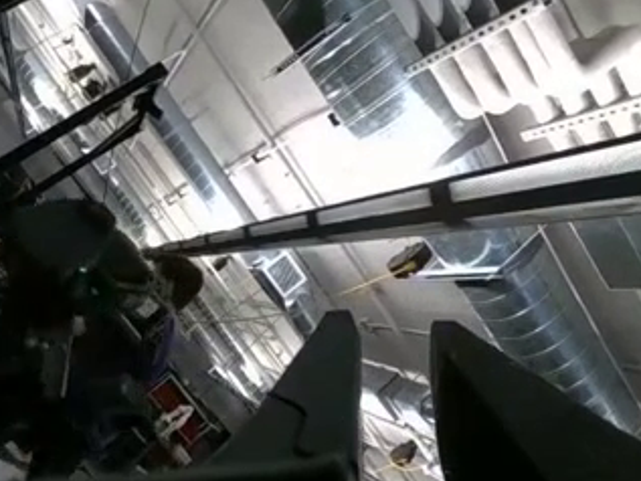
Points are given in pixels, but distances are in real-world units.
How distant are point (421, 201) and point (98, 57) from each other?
3.37 metres

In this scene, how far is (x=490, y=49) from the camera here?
80.50 inches

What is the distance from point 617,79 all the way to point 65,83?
3.86 m

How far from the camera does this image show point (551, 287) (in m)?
2.82

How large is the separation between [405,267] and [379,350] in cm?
163.5

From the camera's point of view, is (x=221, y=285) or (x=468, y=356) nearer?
(x=468, y=356)

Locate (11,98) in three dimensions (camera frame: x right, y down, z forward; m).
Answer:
(-2.072, -0.957, 4.457)

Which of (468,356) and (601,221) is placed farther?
(601,221)

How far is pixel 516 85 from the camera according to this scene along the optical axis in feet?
6.80

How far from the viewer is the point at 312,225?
311.7cm

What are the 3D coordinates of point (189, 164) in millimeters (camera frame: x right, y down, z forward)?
(-971, -564, 4925)

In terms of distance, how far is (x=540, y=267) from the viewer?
109.93 inches

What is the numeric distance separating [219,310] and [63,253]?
4756 mm

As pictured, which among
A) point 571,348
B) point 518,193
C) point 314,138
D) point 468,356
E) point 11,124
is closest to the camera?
point 468,356

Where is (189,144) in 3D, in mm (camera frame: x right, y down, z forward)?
(-954, -702, 4839)

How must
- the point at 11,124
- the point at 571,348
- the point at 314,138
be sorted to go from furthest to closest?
the point at 11,124 > the point at 314,138 > the point at 571,348

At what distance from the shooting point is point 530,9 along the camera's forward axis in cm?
189.3

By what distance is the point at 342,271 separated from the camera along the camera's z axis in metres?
4.75

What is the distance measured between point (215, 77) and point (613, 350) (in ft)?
9.27

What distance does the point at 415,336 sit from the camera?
4476 mm

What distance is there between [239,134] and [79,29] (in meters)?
1.45

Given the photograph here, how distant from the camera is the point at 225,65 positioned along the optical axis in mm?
4050

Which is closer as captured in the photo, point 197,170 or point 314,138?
point 314,138
